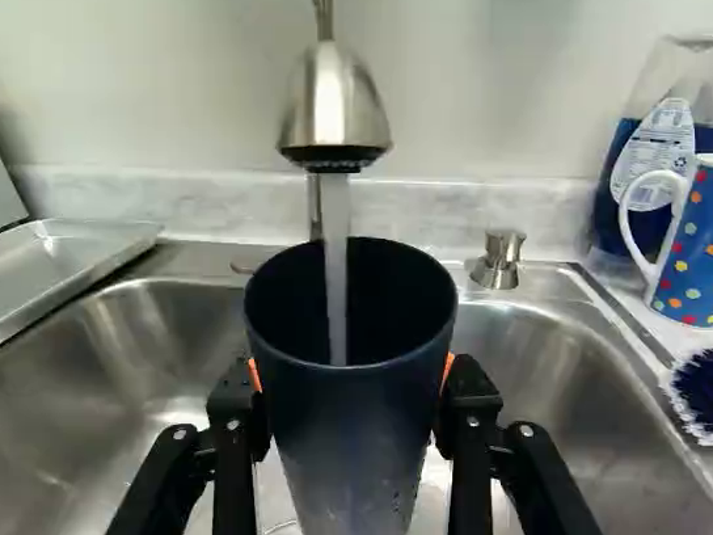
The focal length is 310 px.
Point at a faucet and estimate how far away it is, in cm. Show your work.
Location: (493, 272)
Endpoints: (492, 289), (502, 229)
Size in the image = sqrt((502 - 492)^2 + (289 - 229)^2) = 61 px
Physical size ≈ 6.6 cm
Depth = focal length * physical size / size in the image = 310 * 6.6 / 61 = 33.5 cm
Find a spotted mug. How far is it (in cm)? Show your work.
Location: (700, 276)
Endpoints: (688, 178), (688, 323)
Size in the image = 323 - 178 = 145 px
Physical size ≈ 13.2 cm
Depth = focal length * physical size / size in the image = 310 * 13.2 / 145 = 28.2 cm
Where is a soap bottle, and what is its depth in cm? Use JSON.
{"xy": [683, 99], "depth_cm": 29.8}
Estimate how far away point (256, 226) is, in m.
0.463
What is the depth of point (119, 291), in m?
0.364
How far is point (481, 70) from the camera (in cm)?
35.3
